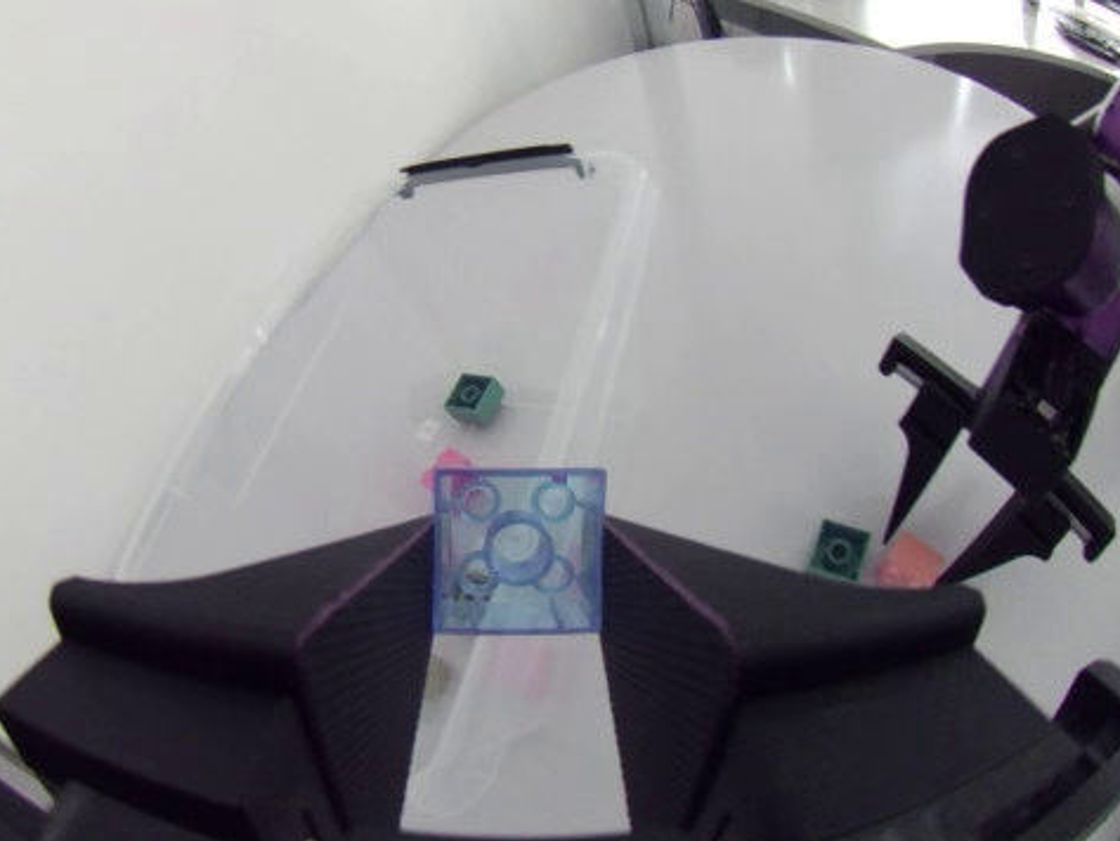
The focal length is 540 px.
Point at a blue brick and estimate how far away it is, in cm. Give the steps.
Position in the image: (521, 551)
Opposite edges: (519, 468), (519, 634)
Apparent size = 634 - 468 = 166 px
Actual size ~ 3.2 cm
Distance from the camera = focal length * actual size / apparent size = 540 * 3.2 / 166 = 10.4 cm
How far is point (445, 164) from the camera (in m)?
0.28
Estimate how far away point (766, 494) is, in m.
0.30
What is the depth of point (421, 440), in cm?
37.2
